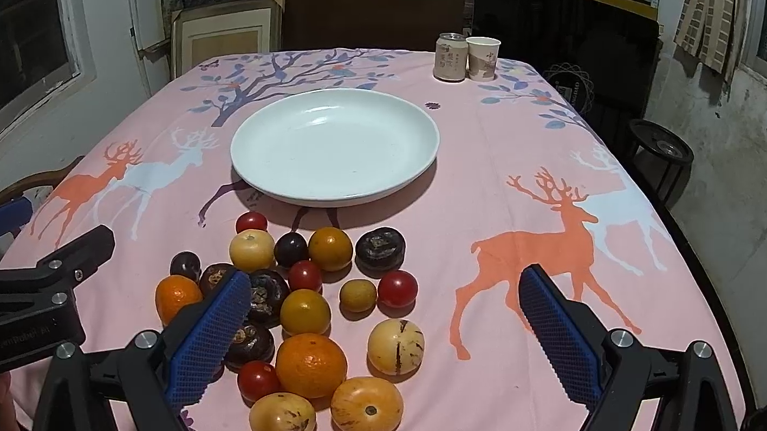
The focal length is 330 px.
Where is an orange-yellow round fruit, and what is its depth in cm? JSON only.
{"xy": [331, 249], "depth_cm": 26.5}
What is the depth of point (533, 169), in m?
0.404
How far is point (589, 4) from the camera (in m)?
1.148
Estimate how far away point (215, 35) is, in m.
1.389
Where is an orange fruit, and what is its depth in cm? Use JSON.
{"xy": [310, 361], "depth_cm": 17.6}
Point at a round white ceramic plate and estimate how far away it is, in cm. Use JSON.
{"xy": [340, 147], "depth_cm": 43.1}
